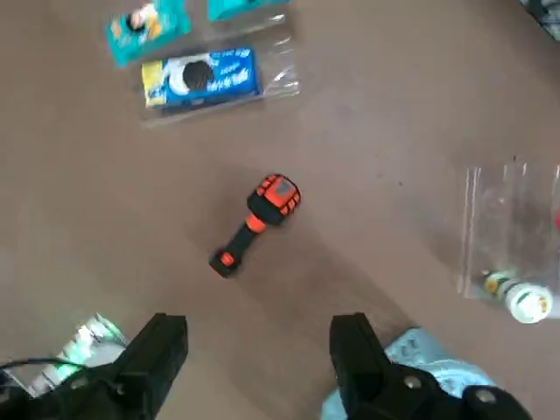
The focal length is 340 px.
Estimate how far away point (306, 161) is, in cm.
60.1
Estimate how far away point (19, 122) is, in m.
0.652
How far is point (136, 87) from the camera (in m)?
0.616
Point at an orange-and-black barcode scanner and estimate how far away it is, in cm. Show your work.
Position in the image: (275, 199)
Edge pixels: (211, 264), (291, 181)
Size in the image = √((291 − 211)² + (264 − 181)²) = 115 px
Physical size ≈ 19.8 cm
Depth = focal length × physical size ÷ size in the image = 340 × 19.8 ÷ 115 = 58.5 cm
